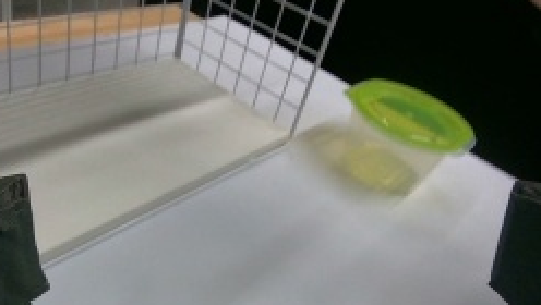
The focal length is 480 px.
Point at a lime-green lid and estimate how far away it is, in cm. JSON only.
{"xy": [402, 110], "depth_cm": 42.0}
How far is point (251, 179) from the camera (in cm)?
38.0
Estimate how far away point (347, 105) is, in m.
0.526
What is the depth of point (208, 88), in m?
0.452
